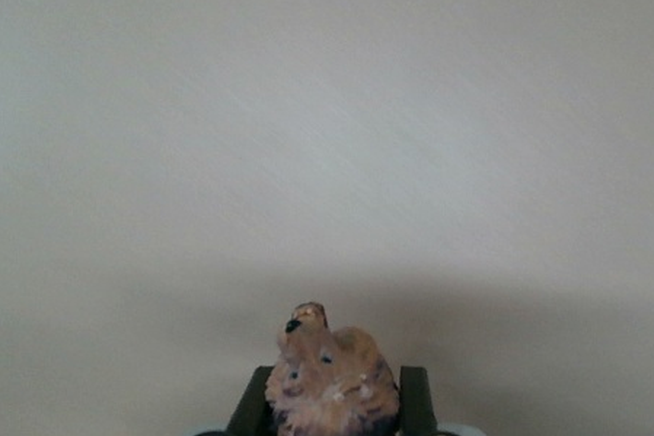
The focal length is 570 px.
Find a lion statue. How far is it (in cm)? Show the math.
Pixel: (331, 391)
Opposite edges: (273, 422), (399, 412)
Size in the image = √((399 - 273)² + (422 - 412)²) = 126 px
Physical size ≈ 3.1 cm
Distance from the camera = focal length × physical size / size in the image = 570 × 3.1 / 126 = 14.0 cm
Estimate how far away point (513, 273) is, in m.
0.226
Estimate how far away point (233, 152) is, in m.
0.235
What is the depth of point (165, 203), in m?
0.235
